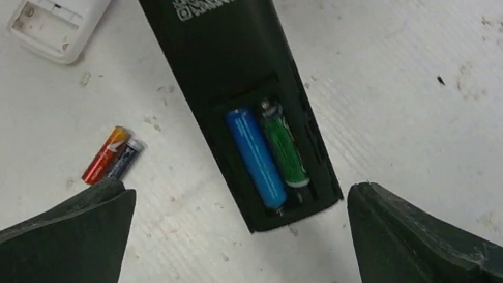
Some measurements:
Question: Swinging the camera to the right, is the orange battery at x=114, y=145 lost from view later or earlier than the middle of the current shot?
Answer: earlier

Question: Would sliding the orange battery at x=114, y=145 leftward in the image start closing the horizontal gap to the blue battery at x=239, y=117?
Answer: no

